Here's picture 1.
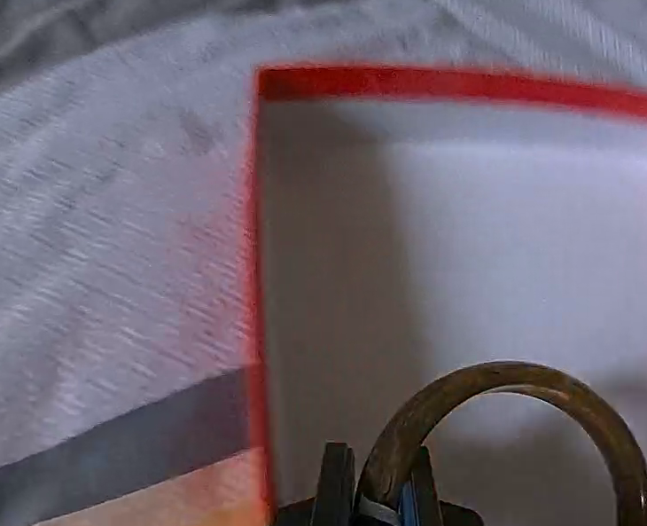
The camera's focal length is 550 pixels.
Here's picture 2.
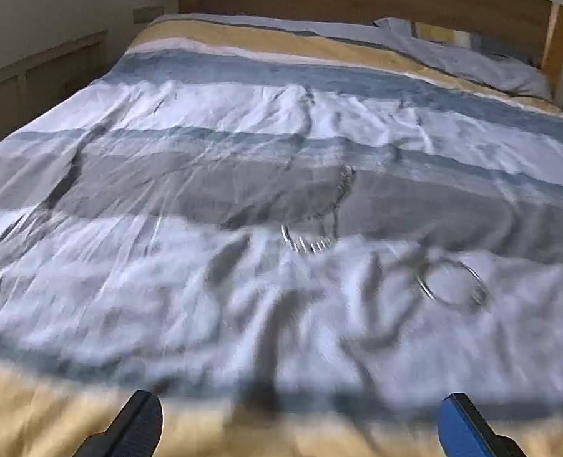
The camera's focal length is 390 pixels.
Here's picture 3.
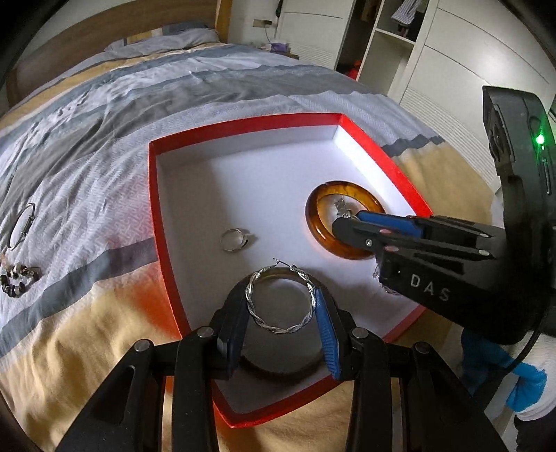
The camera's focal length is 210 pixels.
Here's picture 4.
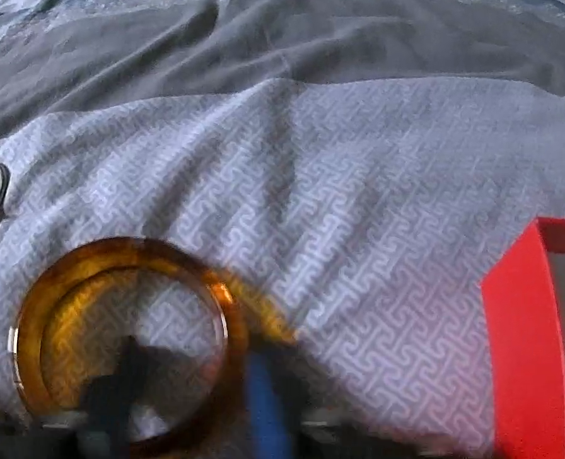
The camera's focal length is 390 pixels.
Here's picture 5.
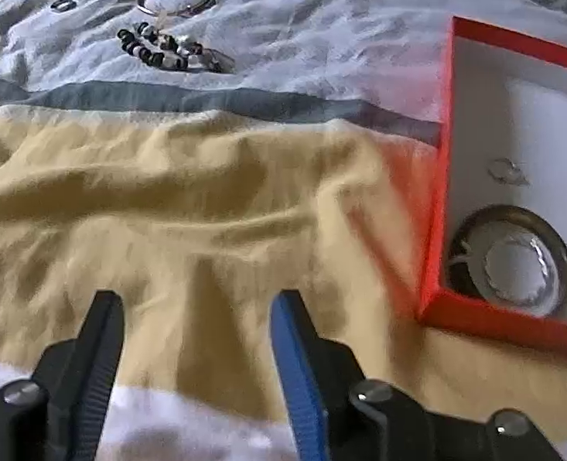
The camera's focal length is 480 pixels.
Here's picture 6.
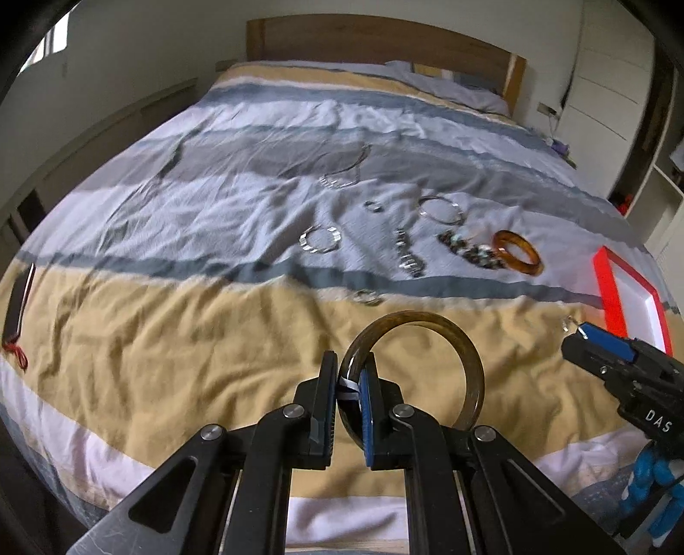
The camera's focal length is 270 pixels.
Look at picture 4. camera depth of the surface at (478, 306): 0.12m
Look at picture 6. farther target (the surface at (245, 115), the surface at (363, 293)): the surface at (245, 115)
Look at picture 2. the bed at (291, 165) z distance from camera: 0.51m
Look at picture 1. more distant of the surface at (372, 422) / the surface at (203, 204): the surface at (203, 204)
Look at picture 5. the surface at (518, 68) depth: 0.30m
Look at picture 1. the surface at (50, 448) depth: 0.14m
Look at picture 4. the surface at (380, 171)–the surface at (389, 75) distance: 0.07m
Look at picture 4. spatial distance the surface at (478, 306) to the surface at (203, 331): 0.09m
